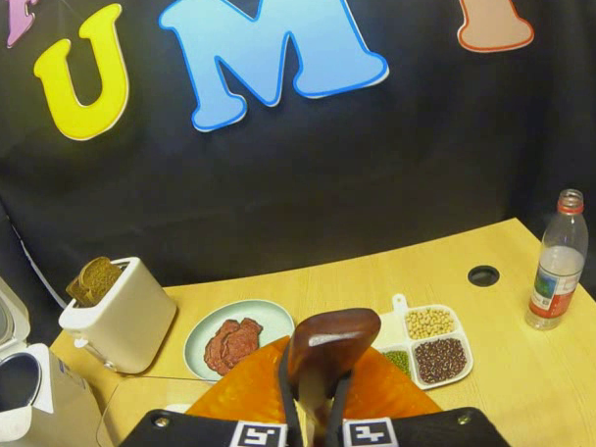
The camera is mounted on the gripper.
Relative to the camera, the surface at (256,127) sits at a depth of 0.482 m.
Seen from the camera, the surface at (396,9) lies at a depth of 0.342 m.
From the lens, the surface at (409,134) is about 0.447 m away.
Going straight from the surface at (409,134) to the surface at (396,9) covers 0.226 m.
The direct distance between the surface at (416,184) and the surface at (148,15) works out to 0.600 m.
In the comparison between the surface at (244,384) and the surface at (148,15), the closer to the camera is the surface at (244,384).
